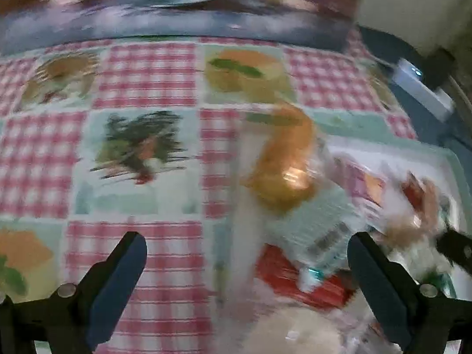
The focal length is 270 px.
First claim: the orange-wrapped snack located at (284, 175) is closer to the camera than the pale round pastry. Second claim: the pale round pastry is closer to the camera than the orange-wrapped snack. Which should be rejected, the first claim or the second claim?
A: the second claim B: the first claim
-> B
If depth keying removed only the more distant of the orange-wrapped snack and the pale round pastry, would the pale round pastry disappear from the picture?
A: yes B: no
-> B
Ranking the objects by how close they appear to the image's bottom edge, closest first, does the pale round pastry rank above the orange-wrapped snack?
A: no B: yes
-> B
